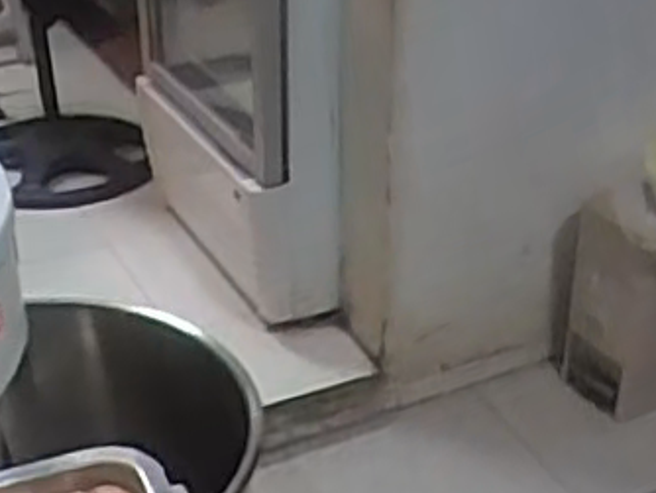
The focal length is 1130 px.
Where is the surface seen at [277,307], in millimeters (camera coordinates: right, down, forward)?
(-93, 114, 2106)

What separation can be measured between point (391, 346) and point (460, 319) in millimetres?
137

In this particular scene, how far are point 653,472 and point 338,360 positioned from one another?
59.7 centimetres

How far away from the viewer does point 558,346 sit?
6.896 ft

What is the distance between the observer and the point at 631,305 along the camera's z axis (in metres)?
1.91

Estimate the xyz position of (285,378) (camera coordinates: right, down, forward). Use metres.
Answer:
(-0.078, 0.243, 2.081)

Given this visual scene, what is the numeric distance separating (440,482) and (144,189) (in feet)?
3.48

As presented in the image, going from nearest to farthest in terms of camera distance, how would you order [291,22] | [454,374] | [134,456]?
[134,456] → [291,22] → [454,374]

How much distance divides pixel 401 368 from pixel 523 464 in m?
0.28

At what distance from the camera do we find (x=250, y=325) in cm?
207.3

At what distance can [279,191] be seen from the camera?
76.76 inches

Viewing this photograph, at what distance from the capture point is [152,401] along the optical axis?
4.037 ft

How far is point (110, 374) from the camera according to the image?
1.23 m

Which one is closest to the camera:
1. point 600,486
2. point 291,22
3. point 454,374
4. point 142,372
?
point 142,372

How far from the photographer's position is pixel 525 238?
6.496 ft

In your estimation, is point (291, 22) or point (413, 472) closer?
point (291, 22)

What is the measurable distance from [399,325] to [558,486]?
40.3 centimetres

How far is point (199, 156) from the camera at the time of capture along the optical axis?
2.72m

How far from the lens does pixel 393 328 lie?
1964 millimetres

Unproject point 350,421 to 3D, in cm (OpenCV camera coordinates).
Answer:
(4.0, 30.6, 196.8)

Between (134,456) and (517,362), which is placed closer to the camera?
(134,456)

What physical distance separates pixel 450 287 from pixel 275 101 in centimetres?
47.9
